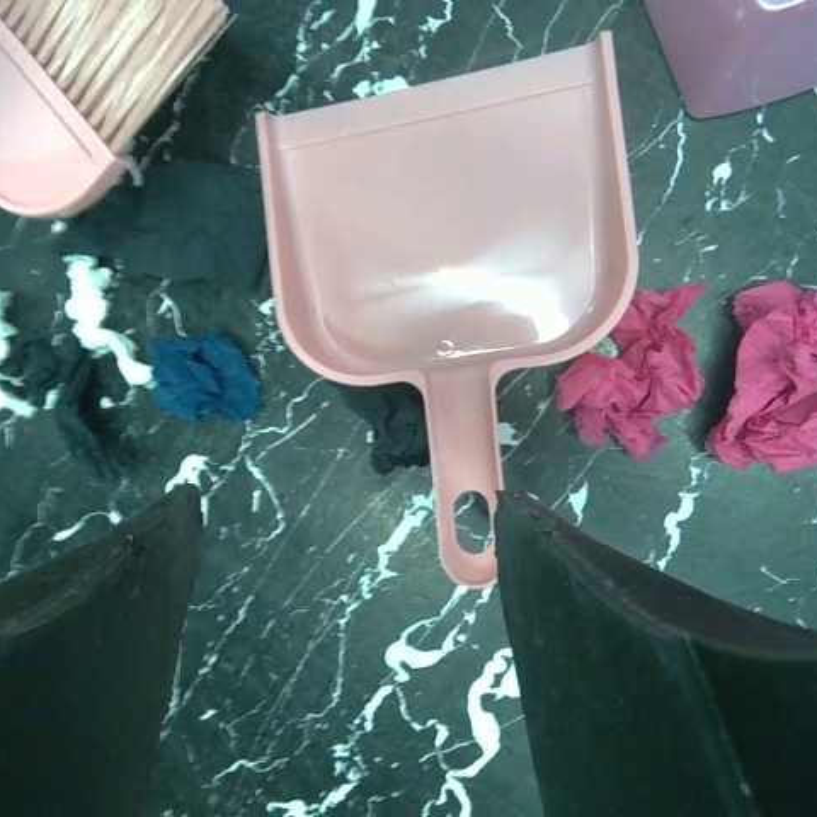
Question: how much distance between gripper fingers and the dustpan at column 455, row 247
Give it in inches.
Answer: 6.5

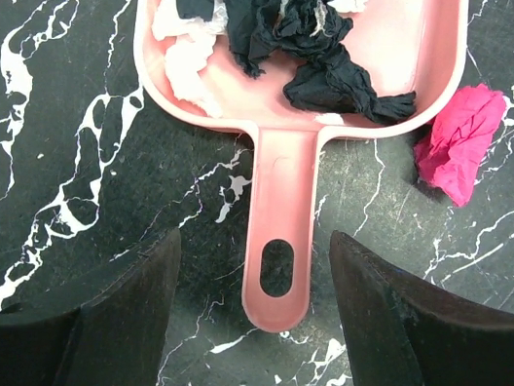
Question: how much distance between gripper fingers and the pink dustpan
Give it in inches.
Answer: 4.7

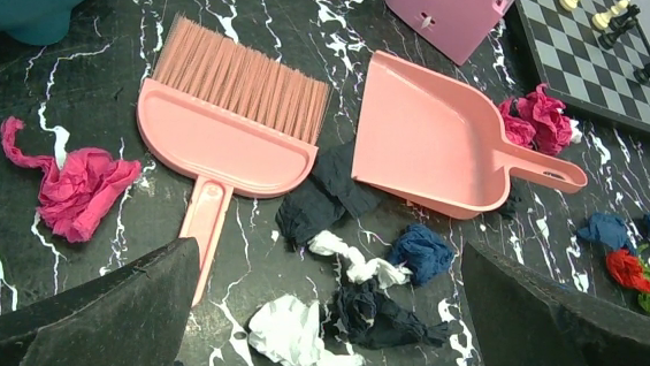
Question: how much distance between gripper fingers and the dustpan at column 431, row 146
Give it in inches.
Answer: 10.3

